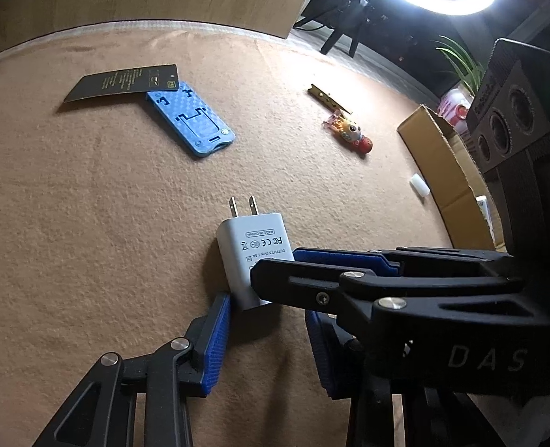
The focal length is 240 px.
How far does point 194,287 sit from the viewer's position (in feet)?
0.40

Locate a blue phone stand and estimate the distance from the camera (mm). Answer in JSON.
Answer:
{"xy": [194, 123], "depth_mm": 160}

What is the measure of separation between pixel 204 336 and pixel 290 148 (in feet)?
0.53

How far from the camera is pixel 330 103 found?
10.22 inches

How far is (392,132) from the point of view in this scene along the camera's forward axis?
1.063 ft

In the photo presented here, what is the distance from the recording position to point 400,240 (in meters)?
0.22

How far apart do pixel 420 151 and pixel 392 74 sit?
1.528 feet

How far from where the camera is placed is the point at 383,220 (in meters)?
0.22

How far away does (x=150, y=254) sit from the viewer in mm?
117

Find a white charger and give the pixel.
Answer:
(254, 259)

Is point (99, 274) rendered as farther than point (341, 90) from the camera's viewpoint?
No

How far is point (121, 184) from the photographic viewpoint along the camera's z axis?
124 millimetres

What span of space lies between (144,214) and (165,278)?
39mm

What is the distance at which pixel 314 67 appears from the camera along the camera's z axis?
1.007 feet

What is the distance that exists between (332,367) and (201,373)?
0.04m

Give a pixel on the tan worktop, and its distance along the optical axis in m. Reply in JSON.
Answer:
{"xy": [71, 221], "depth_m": 0.101}

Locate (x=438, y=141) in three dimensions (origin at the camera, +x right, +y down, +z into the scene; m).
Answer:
(0.234, -0.119, 0.278)

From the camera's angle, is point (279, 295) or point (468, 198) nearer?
point (279, 295)

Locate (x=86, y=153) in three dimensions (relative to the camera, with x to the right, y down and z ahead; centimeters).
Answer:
(-12.3, -4.8, 11.9)
